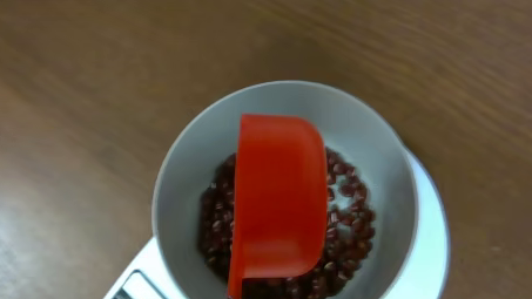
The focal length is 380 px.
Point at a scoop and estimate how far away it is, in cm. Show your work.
Position in the image: (280, 177)
Edge pixels: (275, 277), (285, 117)
Apparent span = √((285 − 275)² + (277 − 117)²) = 160 px
True span ≈ 5.8 cm
Distance from the camera = focal length × true span / apparent span = 380 × 5.8 / 160 = 13.8 cm
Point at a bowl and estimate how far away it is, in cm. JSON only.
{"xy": [357, 134], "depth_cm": 18.9}
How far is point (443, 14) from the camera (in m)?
0.264
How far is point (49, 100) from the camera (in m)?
0.335
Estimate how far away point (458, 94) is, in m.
0.248
